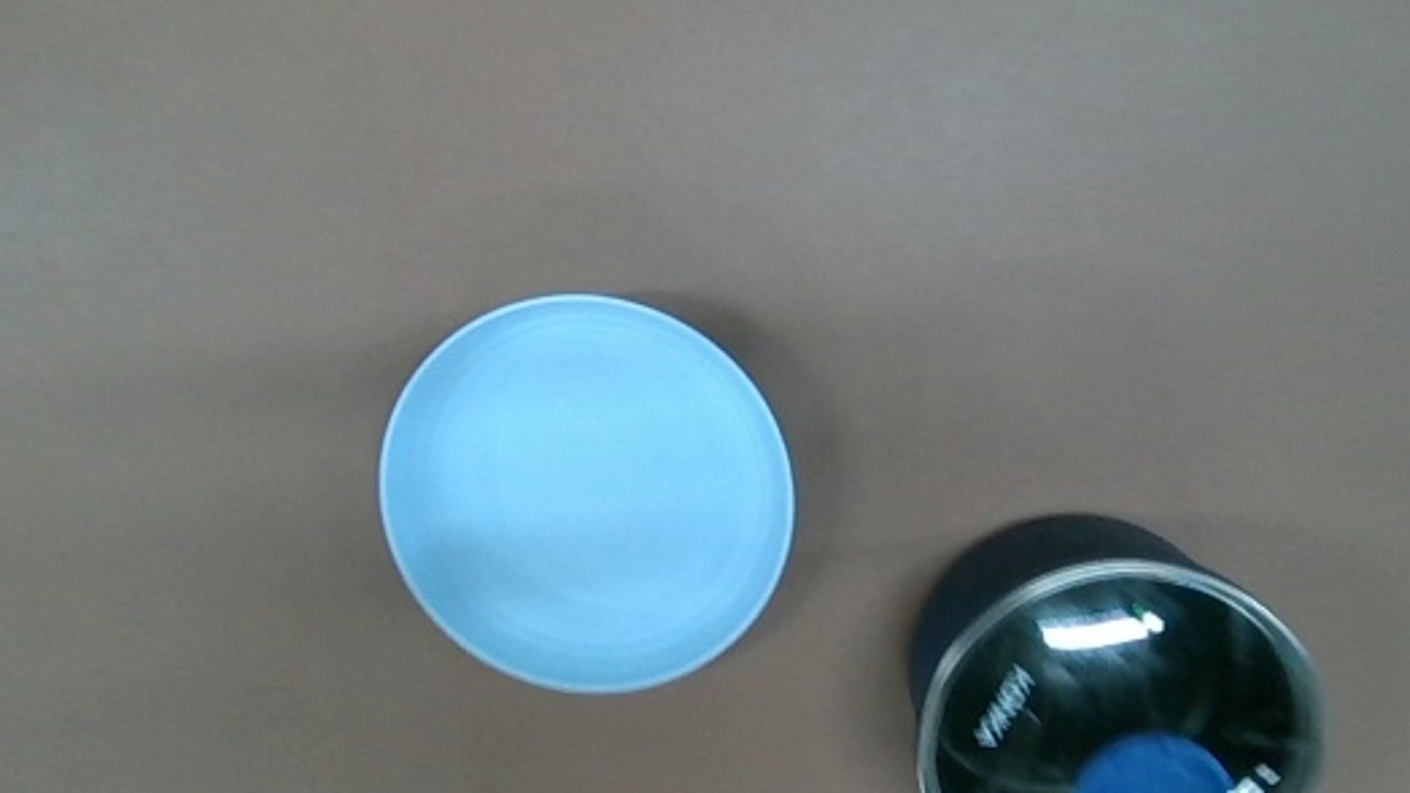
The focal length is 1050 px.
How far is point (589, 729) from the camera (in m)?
0.55
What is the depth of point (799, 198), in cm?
48.1
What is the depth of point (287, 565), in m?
0.54
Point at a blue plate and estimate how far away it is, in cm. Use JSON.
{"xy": [591, 505], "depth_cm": 51.0}
